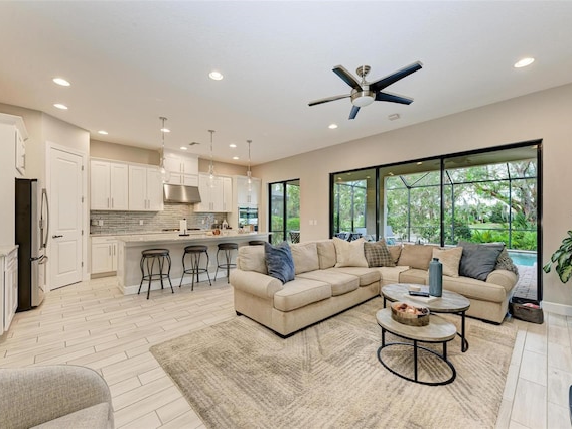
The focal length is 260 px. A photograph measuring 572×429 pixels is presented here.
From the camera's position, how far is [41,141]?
13.6 feet

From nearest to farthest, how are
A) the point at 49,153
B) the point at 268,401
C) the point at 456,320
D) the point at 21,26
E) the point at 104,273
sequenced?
1. the point at 268,401
2. the point at 21,26
3. the point at 456,320
4. the point at 49,153
5. the point at 104,273

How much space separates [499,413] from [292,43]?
338cm

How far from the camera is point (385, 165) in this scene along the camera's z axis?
5.28 meters

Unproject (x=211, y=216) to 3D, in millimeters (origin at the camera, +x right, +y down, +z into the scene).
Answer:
(-2223, 42, 7666)

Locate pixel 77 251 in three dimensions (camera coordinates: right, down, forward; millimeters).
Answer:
(-3998, 701, 4877)

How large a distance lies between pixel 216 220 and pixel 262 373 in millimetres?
6065

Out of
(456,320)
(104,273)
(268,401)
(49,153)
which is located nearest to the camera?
(268,401)

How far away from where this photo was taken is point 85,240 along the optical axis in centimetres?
505

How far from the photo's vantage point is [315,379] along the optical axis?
80.0 inches

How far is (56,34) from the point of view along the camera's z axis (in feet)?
7.78

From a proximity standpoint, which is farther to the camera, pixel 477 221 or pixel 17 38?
pixel 477 221

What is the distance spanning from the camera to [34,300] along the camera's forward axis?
11.4ft

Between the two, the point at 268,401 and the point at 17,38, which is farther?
the point at 17,38

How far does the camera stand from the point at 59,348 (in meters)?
2.49

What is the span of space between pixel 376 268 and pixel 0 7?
5024 mm

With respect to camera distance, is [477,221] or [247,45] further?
[477,221]

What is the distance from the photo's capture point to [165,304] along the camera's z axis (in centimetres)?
375

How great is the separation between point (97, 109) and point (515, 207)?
7148 mm

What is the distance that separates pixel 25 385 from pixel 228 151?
6183 mm

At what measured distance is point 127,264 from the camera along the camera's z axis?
420 centimetres

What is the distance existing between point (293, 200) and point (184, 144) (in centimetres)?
327

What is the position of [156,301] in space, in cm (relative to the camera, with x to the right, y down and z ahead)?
(-196, 132, 387)
